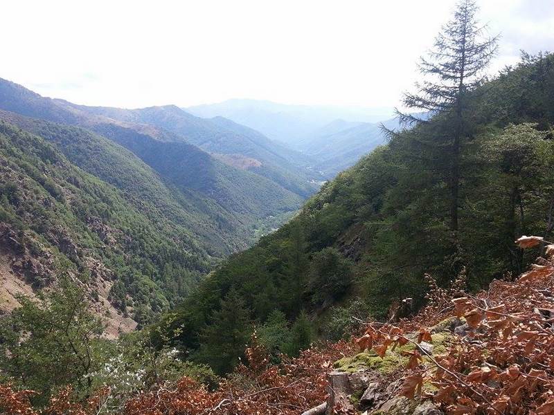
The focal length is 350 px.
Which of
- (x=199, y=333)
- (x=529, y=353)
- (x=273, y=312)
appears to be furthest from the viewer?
(x=199, y=333)

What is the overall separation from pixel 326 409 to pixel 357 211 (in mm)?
26128

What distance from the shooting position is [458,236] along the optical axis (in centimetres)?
1059

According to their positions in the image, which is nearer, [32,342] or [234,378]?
[234,378]

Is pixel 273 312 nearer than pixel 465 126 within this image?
No

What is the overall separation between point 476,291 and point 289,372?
22.1ft

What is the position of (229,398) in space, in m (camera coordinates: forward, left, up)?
(3.66, 0.50, -2.01)

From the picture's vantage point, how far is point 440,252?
11.3m

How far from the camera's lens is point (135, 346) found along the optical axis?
13969mm

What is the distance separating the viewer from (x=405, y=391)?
1861 millimetres

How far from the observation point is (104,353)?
51.1 feet

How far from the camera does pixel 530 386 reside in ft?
6.25

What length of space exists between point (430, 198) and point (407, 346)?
920cm

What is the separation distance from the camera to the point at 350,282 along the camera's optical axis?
70.6 feet

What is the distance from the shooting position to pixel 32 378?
1622 cm

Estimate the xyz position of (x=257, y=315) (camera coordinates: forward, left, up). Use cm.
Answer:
(2898, 158, -902)

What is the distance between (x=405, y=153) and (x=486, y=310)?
11346 millimetres

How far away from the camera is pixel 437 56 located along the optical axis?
11227 millimetres

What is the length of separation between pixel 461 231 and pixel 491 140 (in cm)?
305

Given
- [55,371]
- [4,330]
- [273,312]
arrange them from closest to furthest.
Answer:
1. [55,371]
2. [4,330]
3. [273,312]

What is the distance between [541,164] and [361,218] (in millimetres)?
18413

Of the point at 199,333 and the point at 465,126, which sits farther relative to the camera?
the point at 199,333

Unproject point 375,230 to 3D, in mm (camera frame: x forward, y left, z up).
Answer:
(20938, -5930, -1394)
